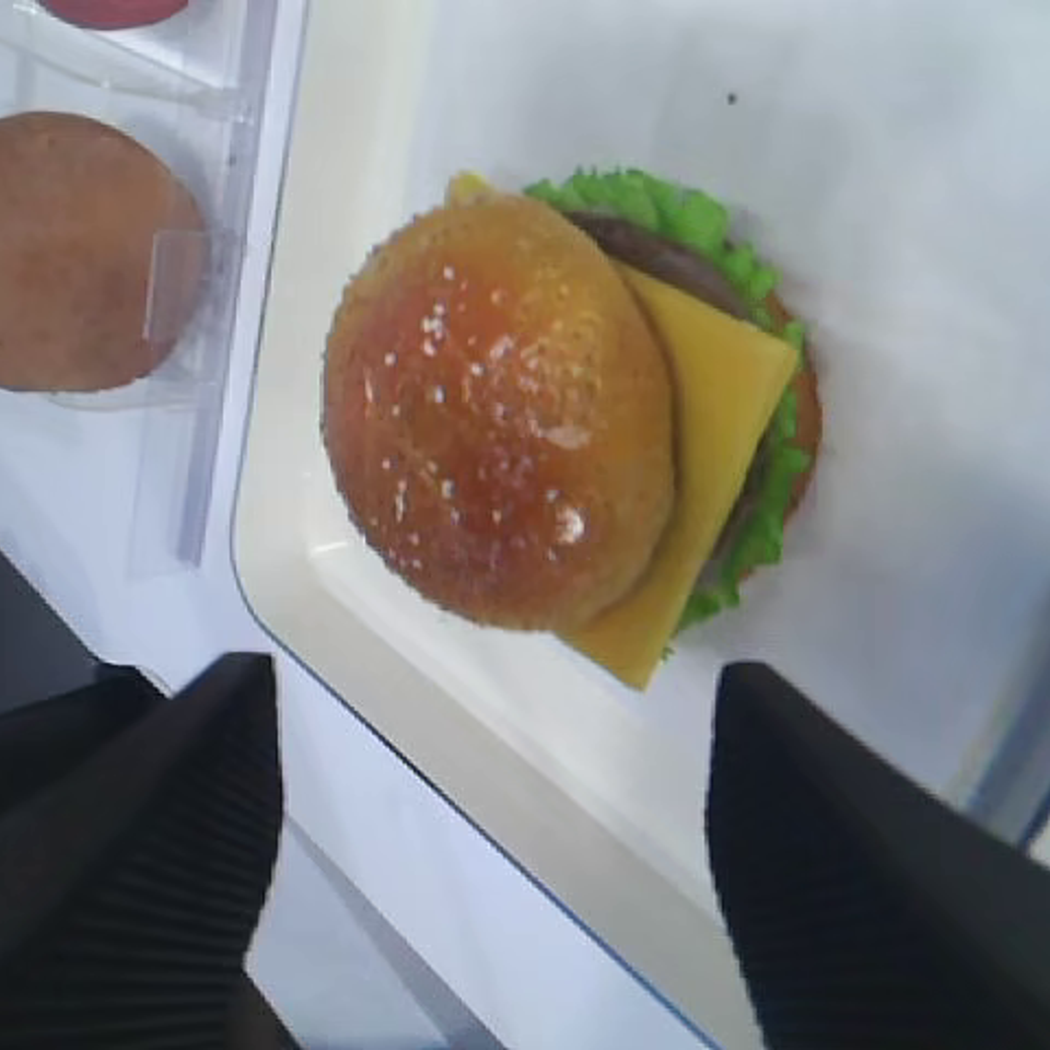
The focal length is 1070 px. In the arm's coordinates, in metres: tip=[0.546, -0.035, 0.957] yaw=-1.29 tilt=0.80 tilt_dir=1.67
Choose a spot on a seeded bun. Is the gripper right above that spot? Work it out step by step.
Seeded bun: at (499, 388)
Spot straight below the gripper: (988, 504)
Gap right in the picture ≈ -0.062 m
Gap up in the picture ≈ 0.024 m
Picture right, in the arm's axes = (cos(yaw), sin(yaw)) = (cos(-1.29), sin(-1.29)) = (0.277, -0.961)
Picture up, in the arm's axes = (-sin(yaw), cos(yaw)) = (0.961, 0.277)
Move = gap right × picture right + gap up × picture up = -0.062 × (0.277, -0.961) + 0.024 × (0.961, 0.277) = (0.006, 0.066) m
Goal = tip + move = (0.546, -0.035) + (0.006, 0.066) = (0.552, 0.031) m
Length of the move = √(0.006² + 0.066²) = 0.066 m
Lined up (within 0.02 m)? 0.066 ≥ 0.02, so no
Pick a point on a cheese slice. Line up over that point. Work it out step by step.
Cheese slice: at (733, 370)
Spot straight below the gripper: (988, 504)
Gap right in the picture ≈ -0.031 m
Gap up in the picture ≈ 0.028 m
Picture right, in the arm's axes = (cos(yaw), sin(yaw)) = (cos(-1.29), sin(-1.29)) = (0.277, -0.961)
Picture up, in the arm's axes = (-sin(yaw), cos(yaw)) = (0.961, 0.277)
Move = gap right × picture right + gap up × picture up = -0.031 × (0.277, -0.961) + 0.028 × (0.961, 0.277) = (0.018, 0.038) m
Goal = tip + move = (0.546, -0.035) + (0.018, 0.038) = (0.564, 0.003) m
Length of the move = √(0.018² + 0.038²) = 0.042 m
Lined up before moving (within 0.02 m)? 0.042 ≥ 0.02, so no
